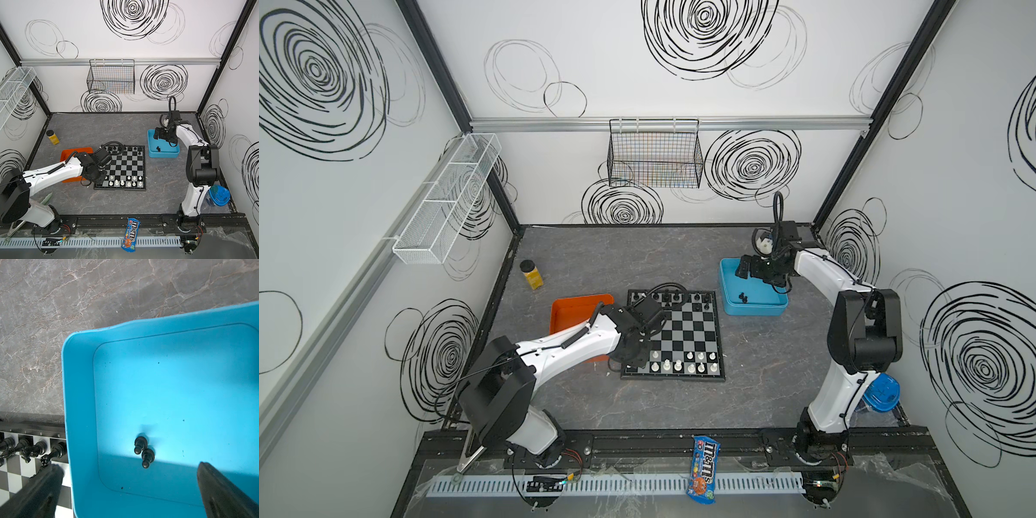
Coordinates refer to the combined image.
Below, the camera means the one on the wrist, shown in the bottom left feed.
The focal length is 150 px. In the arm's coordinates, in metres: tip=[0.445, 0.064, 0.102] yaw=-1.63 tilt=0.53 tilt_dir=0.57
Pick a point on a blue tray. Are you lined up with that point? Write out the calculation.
Blue tray: at (78, 416)
Where the gripper would land: (150, 428)
Error right in the image: about -0.072 m
Error up in the image: about 0.019 m
Image right, in the arm's axes = (cos(yaw), sin(yaw)) = (cos(-1.63), sin(-1.63)) = (-0.059, -0.998)
Image up, in the arm's axes = (-sin(yaw), cos(yaw)) = (0.998, -0.059)
Move = error right * image right + error up * image up = -0.072 * (-0.059, -0.998) + 0.019 * (0.998, -0.059) = (0.023, 0.071) m
Target = tip + move = (0.445, 0.064) + (0.023, 0.071) = (0.468, 0.135) m
Length of the move = sqrt(0.023^2 + 0.071^2) = 0.075 m
Lined up (within 0.02 m)? 0.075 >= 0.02, so no
